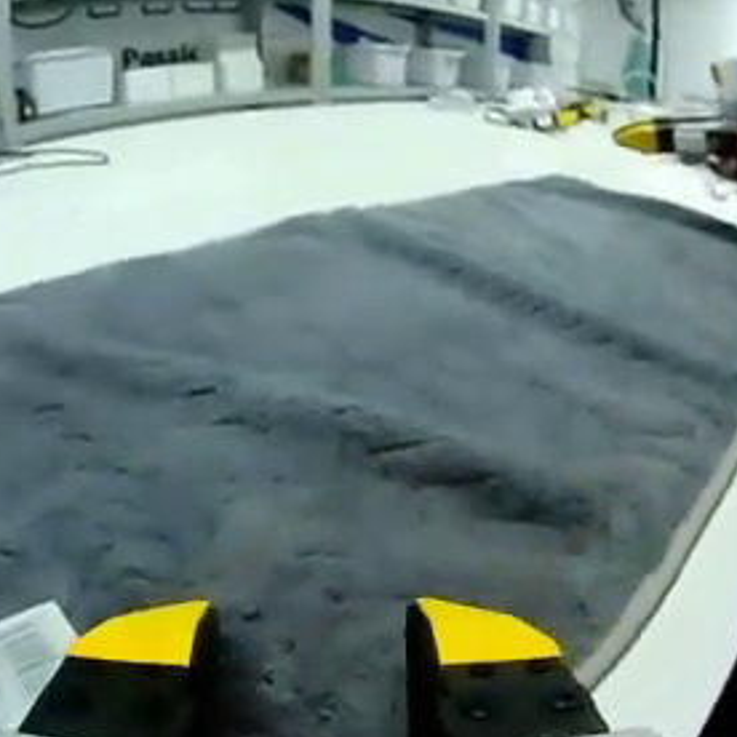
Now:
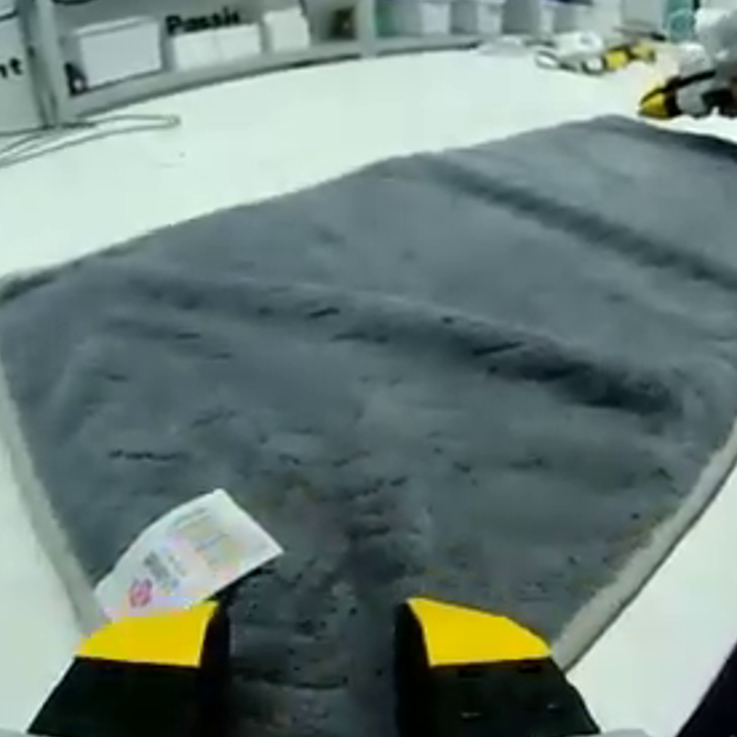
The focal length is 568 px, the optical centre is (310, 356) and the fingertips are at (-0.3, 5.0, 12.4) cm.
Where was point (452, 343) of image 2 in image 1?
[344, 438]
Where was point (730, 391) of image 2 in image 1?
[668, 499]
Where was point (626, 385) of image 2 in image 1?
[544, 501]
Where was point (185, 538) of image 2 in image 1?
[6, 656]
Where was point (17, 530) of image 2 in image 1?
out of view
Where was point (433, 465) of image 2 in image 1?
[299, 594]
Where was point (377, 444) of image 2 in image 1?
[235, 564]
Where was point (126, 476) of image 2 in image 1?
out of view
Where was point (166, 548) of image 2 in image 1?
out of view
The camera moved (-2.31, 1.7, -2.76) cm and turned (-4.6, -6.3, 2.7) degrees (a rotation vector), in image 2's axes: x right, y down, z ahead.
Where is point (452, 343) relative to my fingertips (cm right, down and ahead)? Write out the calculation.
In image 1: (344, 438)
Lens distortion: small
Corrected for the turn = (344, 438) rotated by (4.6, 6.3, -2.7) degrees = (410, 389)
Parallax in y = 389 − 343 = 46 px
Pixels from centre = 389 − 356 = 33 px
Depth = (focal length × move down − pixels from centre × move ahead) ÷ parallax = (568 × 1.7 − 33 × (-2.76)) ÷ 46 = (965.6 − (-91.08)) ÷ 46 = 1056.68 ÷ 46 = 23.0 cm
Right of the camera ≈ 5.9 cm
Down from the camera ≈ -0.6 cm
Offset = (right, down, depth) − fingertips = (5.9, -0.6, 23.0) − (-0.3, 5.0, 12.4) = (6.2, -5.6, 10.6) cm
Between the fingers? no
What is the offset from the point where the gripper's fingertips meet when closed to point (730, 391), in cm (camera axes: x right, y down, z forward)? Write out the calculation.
In image 1: (668, 499)
Lens distortion: too large to triangulate
Estimated depth ≈ 18.0 cm
Right of the camera ≈ 16.7 cm
Down from the camera ≈ 1.4 cm
Offset = (right, down, depth) − fingertips = (16.7, 1.4, 18.0) − (-0.3, 5.0, 12.4) = (17.0, -3.6, 5.6) cm
Between the fingers? no
